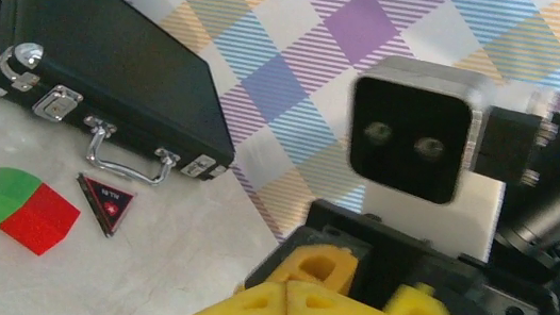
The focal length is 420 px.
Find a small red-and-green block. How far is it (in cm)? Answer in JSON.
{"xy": [10, 198], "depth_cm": 29.7}
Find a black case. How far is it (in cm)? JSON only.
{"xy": [79, 57], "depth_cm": 39.2}
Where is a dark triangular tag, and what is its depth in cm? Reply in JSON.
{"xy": [110, 203], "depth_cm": 40.6}
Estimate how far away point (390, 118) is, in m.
0.141
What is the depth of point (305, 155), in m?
0.728
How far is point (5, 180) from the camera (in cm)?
30.6
